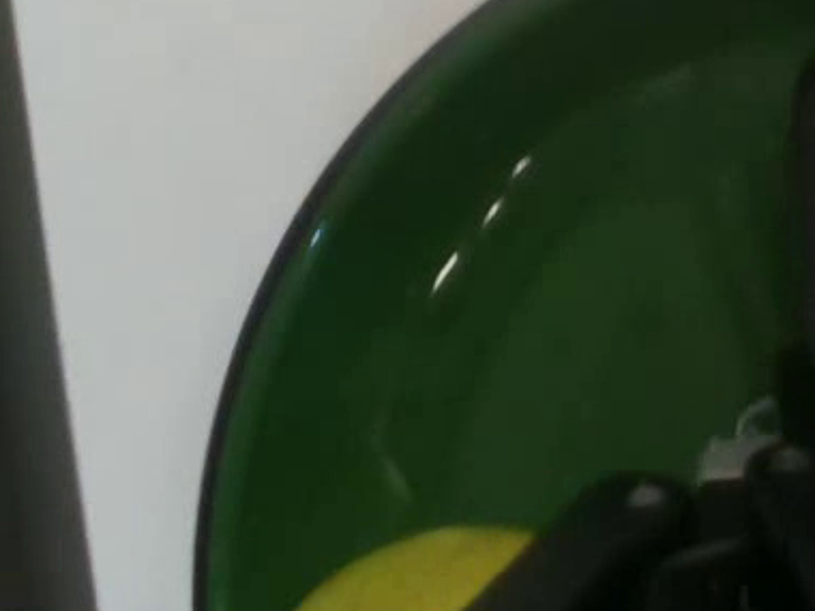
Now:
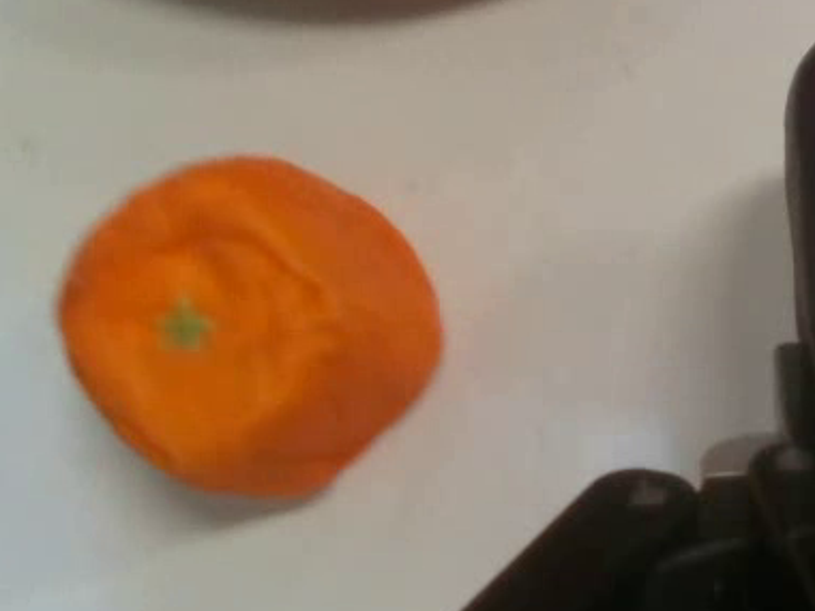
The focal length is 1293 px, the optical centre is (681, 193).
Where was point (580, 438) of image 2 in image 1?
out of view
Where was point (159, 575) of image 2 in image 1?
out of view
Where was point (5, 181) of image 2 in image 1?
out of view
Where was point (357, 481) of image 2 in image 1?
out of view
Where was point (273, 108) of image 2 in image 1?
out of view
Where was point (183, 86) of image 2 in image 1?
out of view
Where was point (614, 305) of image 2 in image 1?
out of view
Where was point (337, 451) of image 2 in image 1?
out of view
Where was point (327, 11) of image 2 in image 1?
out of view
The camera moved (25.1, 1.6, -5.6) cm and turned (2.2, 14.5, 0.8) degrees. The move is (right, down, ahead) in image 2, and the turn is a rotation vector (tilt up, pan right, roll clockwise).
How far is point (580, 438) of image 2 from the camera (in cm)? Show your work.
In image 1: out of view, so can't triangulate
Depth: about 25.0 cm
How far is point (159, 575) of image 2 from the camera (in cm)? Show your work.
In image 1: out of view, so can't triangulate
Depth: about 25.2 cm
